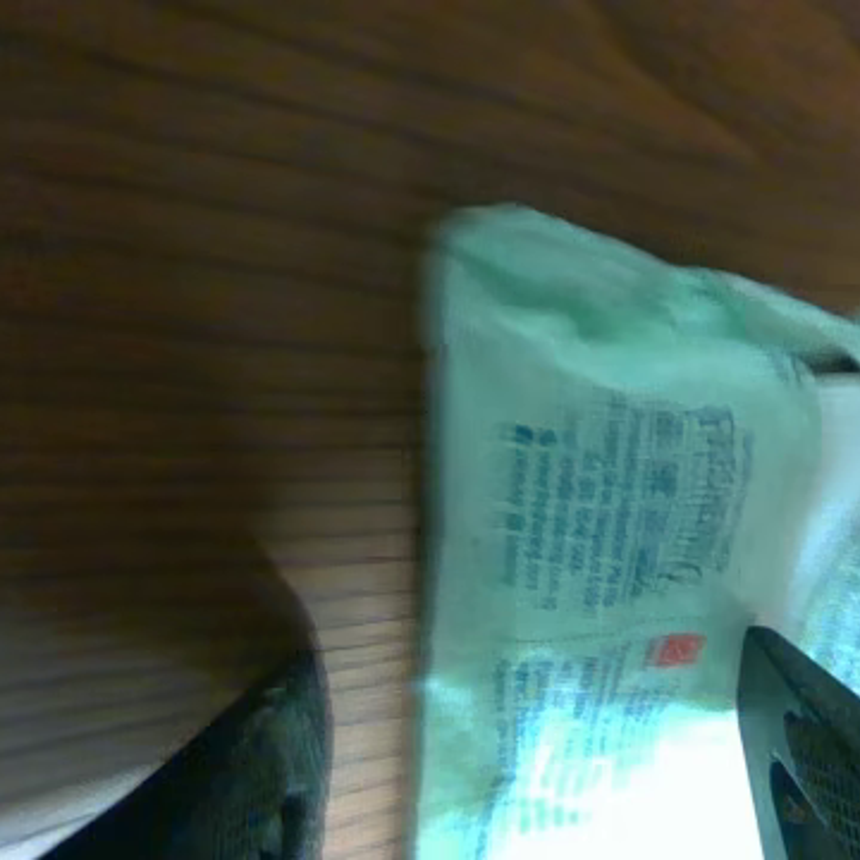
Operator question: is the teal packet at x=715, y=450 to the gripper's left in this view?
Nope
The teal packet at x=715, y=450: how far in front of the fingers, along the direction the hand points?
Approx. 1.3 cm
